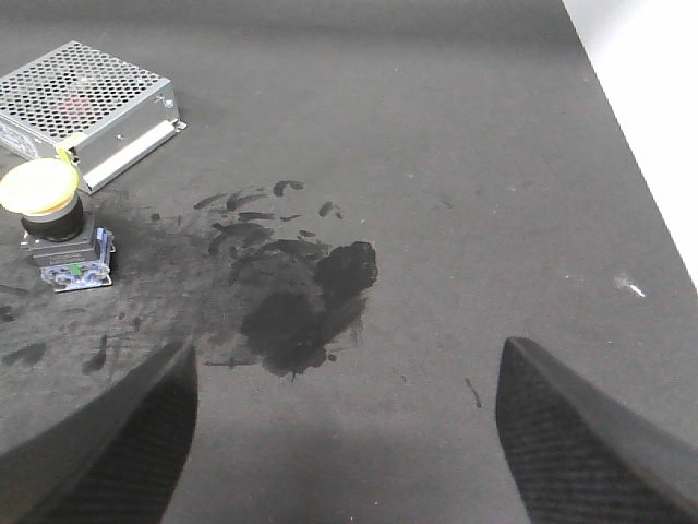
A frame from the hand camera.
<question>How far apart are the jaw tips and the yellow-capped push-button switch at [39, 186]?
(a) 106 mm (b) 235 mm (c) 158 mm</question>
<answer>b</answer>
